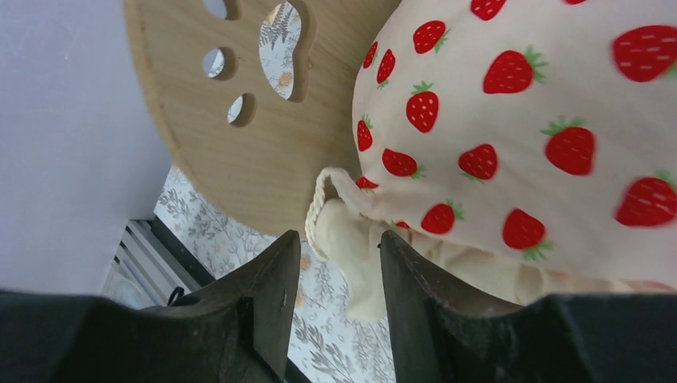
Looking at the image, is the cream strawberry-print ruffled blanket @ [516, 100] situated on the gripper's left or right? Right.
